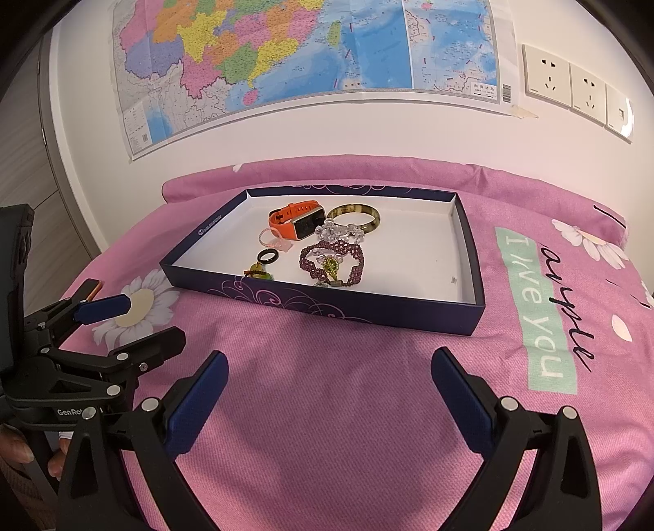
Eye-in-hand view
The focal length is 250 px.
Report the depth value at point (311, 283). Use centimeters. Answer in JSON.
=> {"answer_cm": 21.4}
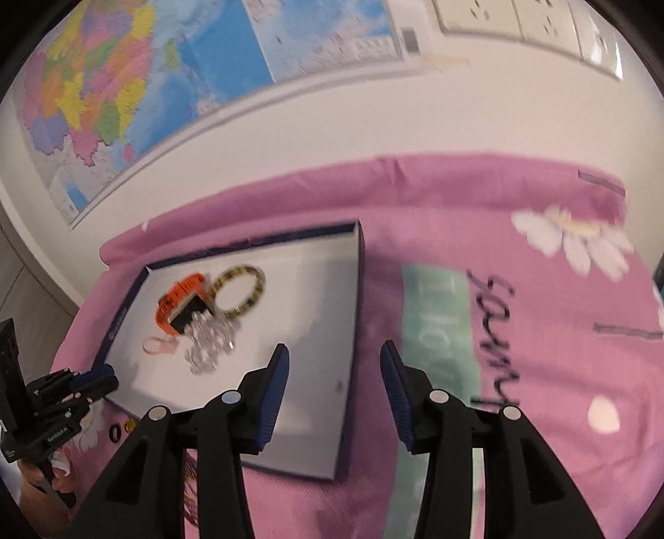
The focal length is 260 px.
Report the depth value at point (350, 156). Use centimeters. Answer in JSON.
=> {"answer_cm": 25.7}
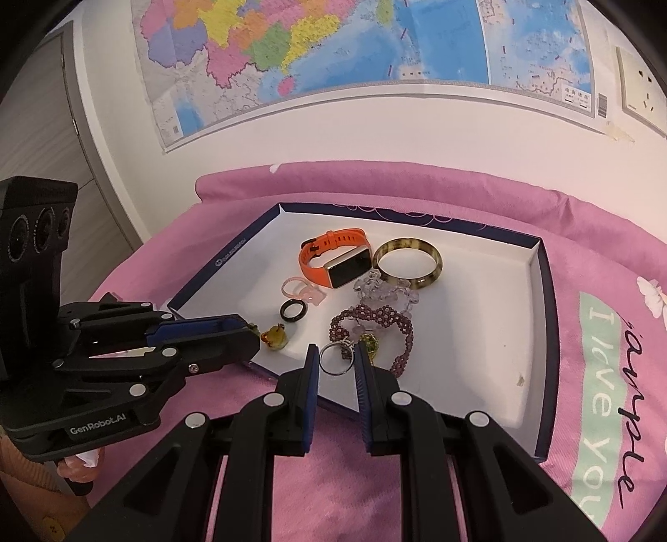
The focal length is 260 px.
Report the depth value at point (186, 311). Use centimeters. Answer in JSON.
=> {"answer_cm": 21.1}
